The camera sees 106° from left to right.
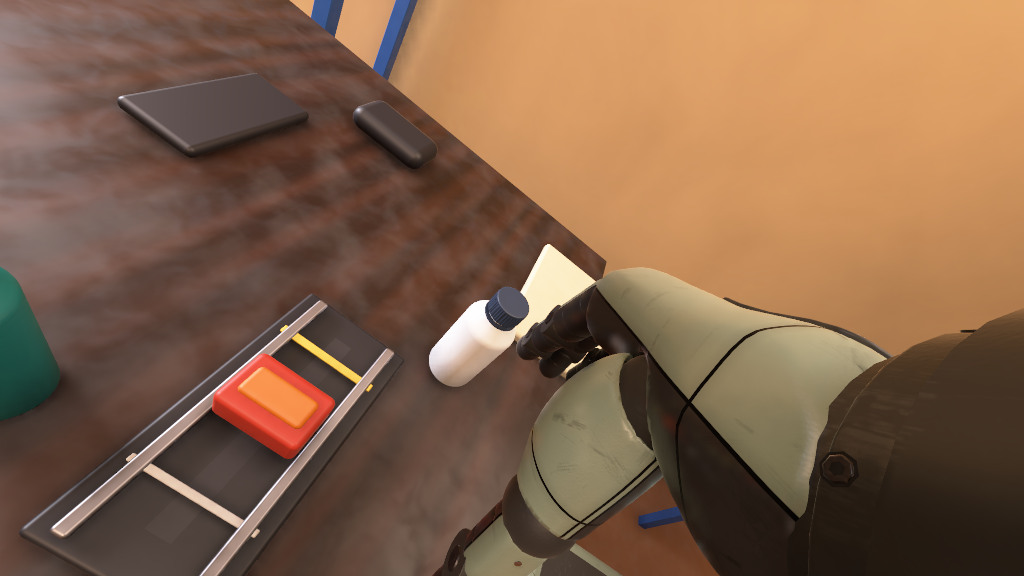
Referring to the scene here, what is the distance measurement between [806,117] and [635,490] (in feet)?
3.041

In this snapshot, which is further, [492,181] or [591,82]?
[591,82]

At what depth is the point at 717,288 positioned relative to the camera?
1.001 metres

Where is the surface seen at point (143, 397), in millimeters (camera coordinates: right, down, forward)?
(-212, 63, 223)

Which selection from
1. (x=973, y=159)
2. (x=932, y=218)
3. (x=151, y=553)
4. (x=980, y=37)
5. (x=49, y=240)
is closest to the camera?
(x=151, y=553)

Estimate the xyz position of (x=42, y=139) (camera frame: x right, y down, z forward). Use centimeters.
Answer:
(-32.8, -10.4, 27.1)

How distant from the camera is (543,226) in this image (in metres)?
0.578

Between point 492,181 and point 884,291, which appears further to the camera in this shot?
point 884,291

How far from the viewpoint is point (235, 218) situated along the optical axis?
1.039ft

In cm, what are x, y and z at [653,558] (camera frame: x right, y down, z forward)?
(46.3, 88.6, 127.1)

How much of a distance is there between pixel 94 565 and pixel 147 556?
0.018m

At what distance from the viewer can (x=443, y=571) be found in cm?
12.0

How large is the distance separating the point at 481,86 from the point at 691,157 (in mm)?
501

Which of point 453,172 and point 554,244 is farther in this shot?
point 554,244

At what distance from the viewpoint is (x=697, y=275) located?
99.8 centimetres

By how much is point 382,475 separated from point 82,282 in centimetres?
22.1

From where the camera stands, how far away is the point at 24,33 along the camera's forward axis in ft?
1.010

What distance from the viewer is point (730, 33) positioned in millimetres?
710

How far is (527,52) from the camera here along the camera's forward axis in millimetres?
832

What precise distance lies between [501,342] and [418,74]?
2.873ft

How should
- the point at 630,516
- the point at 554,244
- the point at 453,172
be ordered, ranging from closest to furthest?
the point at 453,172
the point at 554,244
the point at 630,516

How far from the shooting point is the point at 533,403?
377 millimetres

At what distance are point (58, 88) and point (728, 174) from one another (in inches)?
38.86
